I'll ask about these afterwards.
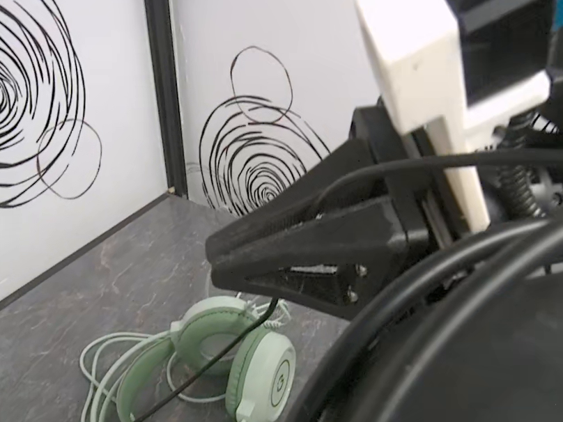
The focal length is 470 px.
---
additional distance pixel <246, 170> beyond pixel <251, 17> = 126 millimetres
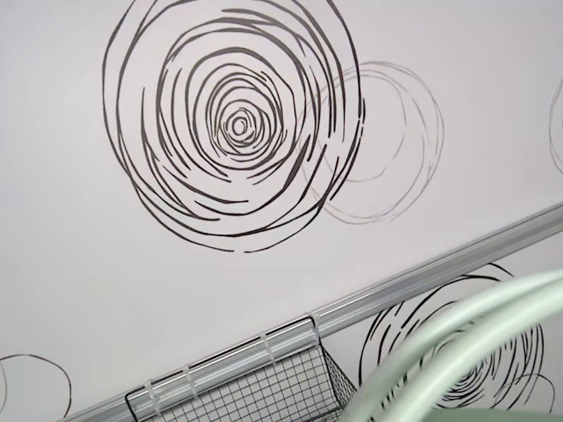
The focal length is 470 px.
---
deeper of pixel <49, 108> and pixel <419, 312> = pixel <419, 312>
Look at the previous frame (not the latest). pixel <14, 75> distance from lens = 693 millimetres
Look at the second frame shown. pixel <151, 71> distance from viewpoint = 585 millimetres
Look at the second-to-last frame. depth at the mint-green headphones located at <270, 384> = 487 millimetres
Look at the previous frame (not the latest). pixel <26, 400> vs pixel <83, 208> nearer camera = pixel <26, 400>
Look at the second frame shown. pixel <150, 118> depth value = 589 millimetres
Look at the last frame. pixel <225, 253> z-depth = 620 millimetres
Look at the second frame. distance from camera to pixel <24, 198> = 571 millimetres
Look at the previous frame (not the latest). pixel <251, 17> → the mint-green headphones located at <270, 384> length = 558 millimetres
